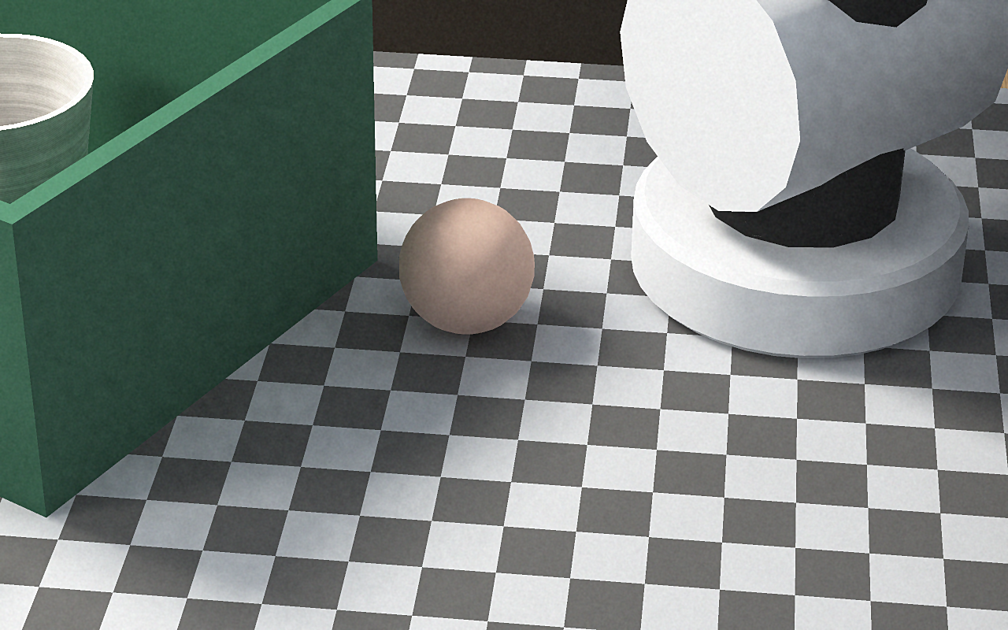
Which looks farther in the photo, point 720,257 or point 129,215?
point 720,257

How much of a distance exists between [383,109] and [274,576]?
12.80 inches

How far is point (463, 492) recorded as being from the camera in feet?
2.88

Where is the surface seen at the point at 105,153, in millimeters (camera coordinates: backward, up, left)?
(-836, 54, 134)

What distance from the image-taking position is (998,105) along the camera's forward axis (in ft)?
3.67

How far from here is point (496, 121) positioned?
110.1cm

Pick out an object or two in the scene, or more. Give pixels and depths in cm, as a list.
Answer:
- ball [466,266]: 92.8 cm

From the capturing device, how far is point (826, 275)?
0.94 metres

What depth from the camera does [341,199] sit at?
3.171ft

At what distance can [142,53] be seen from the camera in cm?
101.1

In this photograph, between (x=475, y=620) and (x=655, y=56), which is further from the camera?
(x=655, y=56)

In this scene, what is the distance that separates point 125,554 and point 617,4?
2.201 ft

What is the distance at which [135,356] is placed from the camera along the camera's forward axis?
2.887ft

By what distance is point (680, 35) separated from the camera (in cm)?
92.1

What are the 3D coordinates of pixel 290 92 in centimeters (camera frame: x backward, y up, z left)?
(-91.3, 8.2, 7.8)

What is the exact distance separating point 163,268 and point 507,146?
0.24 metres

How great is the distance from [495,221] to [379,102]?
0.639ft
